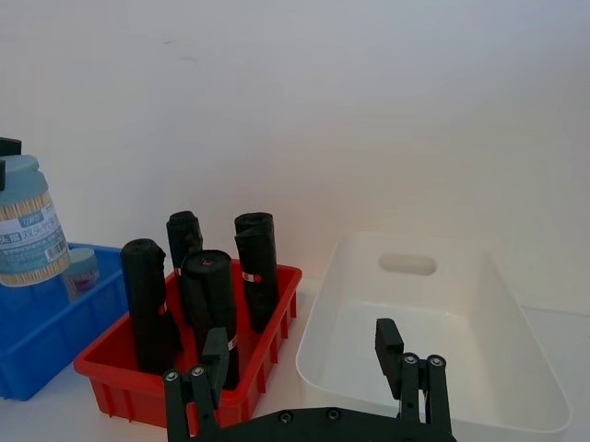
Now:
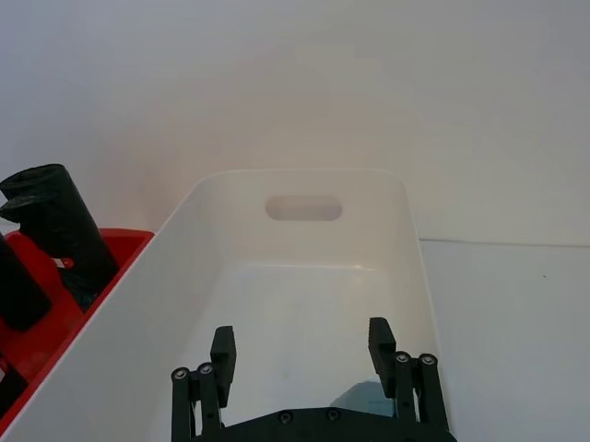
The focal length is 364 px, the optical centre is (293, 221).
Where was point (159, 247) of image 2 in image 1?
[328, 274]
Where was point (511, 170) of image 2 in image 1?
[563, 254]
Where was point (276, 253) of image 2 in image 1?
[380, 297]
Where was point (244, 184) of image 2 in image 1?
[367, 243]
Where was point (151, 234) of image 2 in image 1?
[299, 271]
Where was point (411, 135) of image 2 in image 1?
[489, 221]
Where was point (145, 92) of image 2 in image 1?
[300, 172]
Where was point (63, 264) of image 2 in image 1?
[253, 279]
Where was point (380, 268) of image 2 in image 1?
[463, 316]
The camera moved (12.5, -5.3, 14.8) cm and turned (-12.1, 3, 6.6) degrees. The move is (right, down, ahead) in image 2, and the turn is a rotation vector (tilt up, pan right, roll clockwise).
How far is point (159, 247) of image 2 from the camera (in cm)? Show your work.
In image 1: (328, 274)
Lens distortion: small
Without the rotation = (328, 274) rotated by (12.1, -3, -6.6) degrees = (310, 194)
Parallax in x = 310 - 159 = 151 px
Pixels from centre = 310 - 293 = 17 px
Depth = (focal length * move right - pixels from centre * move ahead) / parallax = (364 * 12.5 - 17 * 14.8) / 151 = (4550 - 251.6) / 151 = 4298.4 / 151 = 28.5 cm
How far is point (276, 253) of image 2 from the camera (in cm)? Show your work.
In image 1: (380, 297)
Lens distortion: small
Without the rotation = (380, 297) rotated by (12.1, -3, -6.6) degrees = (362, 210)
Parallax in x = 362 - 276 = 86 px
Pixels from centre = 362 - 293 = 69 px
Depth = (focal length * move right - pixels from centre * move ahead) / parallax = (364 * 12.5 - 69 * 14.8) / 86 = (4550 - 1021.2) / 86 = 3528.8 / 86 = 41.0 cm
